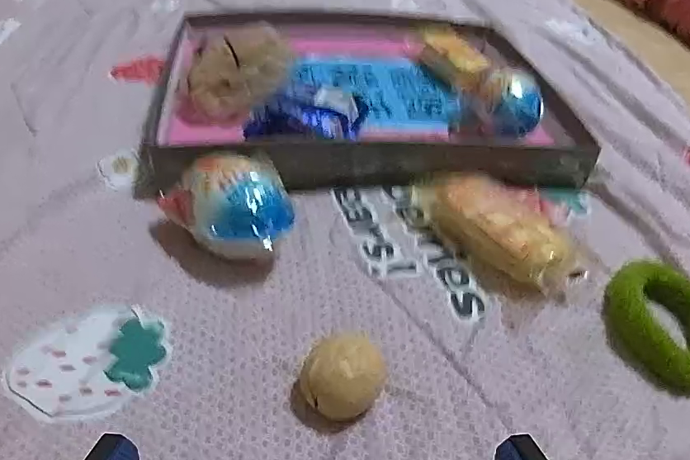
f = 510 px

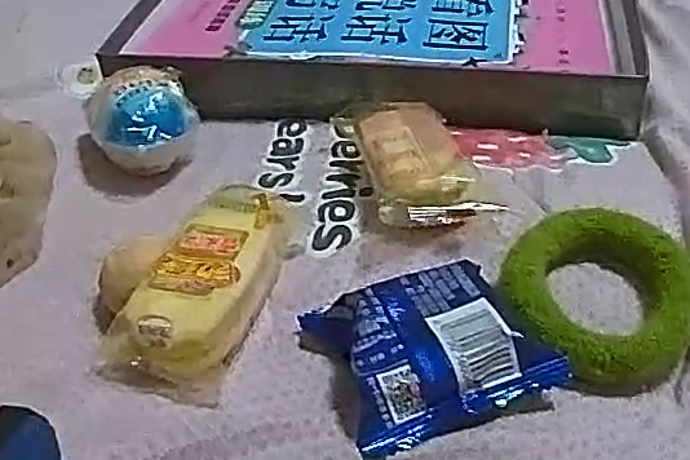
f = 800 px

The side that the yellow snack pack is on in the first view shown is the right.
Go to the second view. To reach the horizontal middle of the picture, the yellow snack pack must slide right.
